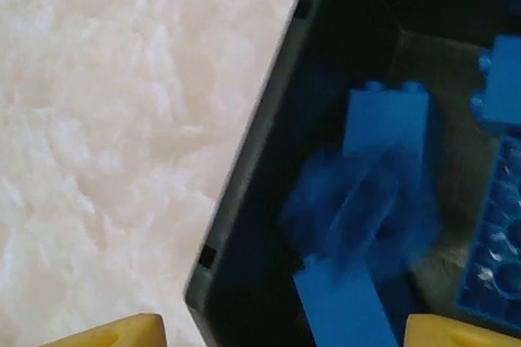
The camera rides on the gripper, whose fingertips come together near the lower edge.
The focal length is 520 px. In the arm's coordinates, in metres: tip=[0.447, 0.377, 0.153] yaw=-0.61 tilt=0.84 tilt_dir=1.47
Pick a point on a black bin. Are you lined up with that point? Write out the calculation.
Black bin: pixel (255, 192)
Where the gripper would land if lowered straight down: (440, 305)
Offset right in the image ≈ -0.046 m
Offset up in the image ≈ 0.040 m
Image right, in the arm's axes = (cos(yaw), sin(yaw)) = (cos(-0.61), sin(-0.61)) = (0.820, -0.573)
Image up, in the arm's axes = (-sin(yaw), cos(yaw)) = (0.573, 0.820)
Move = offset right · image right + offset up · image up = -0.046 · (0.820, -0.573) + 0.040 · (0.573, 0.820) = (-0.015, 0.059) m
Goal = tip + move = (0.447, 0.377) + (-0.015, 0.059) = (0.432, 0.436) m
Distance to move = √((-0.015)² + 0.059²) = 0.061 m
Lined up (within 0.02 m)? 0.061 ≥ 0.02, so no
